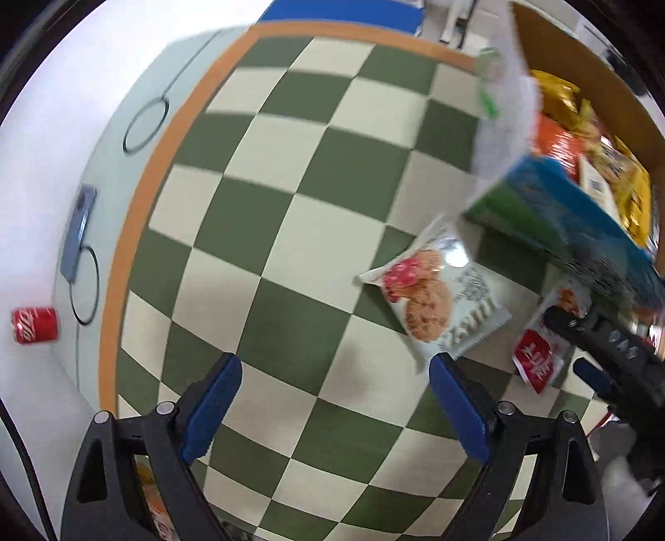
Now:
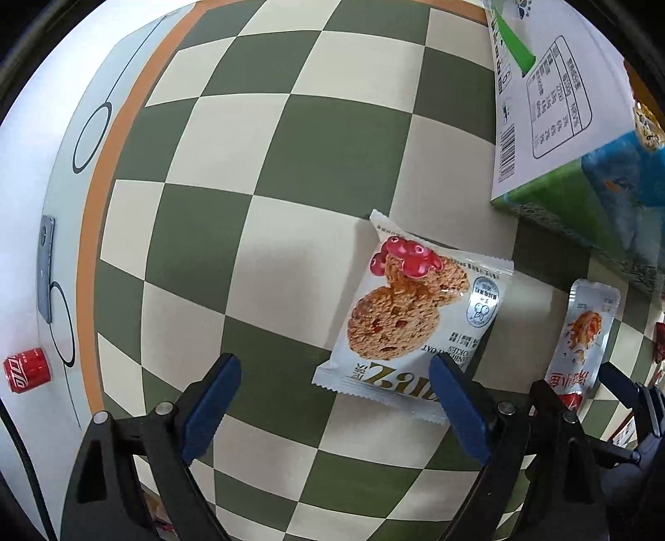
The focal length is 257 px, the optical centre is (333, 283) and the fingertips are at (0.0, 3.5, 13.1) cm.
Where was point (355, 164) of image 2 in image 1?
[371, 182]
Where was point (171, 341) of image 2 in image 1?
[207, 298]
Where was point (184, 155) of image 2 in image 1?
[240, 157]
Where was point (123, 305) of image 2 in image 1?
[165, 267]
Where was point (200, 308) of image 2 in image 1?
[239, 271]
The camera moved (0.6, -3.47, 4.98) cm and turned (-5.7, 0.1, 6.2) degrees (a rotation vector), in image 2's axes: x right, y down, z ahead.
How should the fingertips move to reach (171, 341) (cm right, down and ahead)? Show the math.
Match in image 1: (207, 298)
Lens distortion: too large to triangulate
Depth by eye ≈ 14.3 cm
Right of the camera ≈ -10.8 cm
Down from the camera ≈ 3.8 cm
Offset = (right, down, depth) - fingertips = (-10.8, 3.8, 14.3) - (0.0, 3.5, 13.1) = (-10.8, 0.3, 1.2) cm
Between the fingers? no
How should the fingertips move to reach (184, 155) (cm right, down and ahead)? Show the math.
Match in image 1: (240, 157)
Lens distortion: too large to triangulate
Depth by eye ≈ 13.5 cm
Right of the camera ≈ -10.1 cm
Down from the camera ≈ -8.6 cm
Offset = (right, down, depth) - fingertips = (-10.1, -8.6, 13.5) - (0.0, 3.5, 13.1) = (-10.1, -12.1, 0.4) cm
Between the fingers? no
